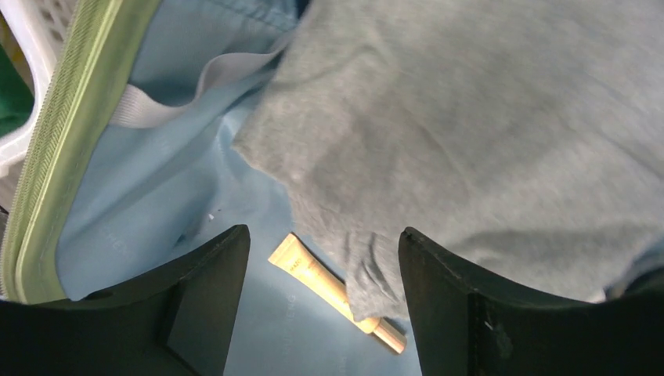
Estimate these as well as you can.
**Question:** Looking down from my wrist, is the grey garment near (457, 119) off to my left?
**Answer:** no

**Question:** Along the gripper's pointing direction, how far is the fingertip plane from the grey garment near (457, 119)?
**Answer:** 4.7 centimetres

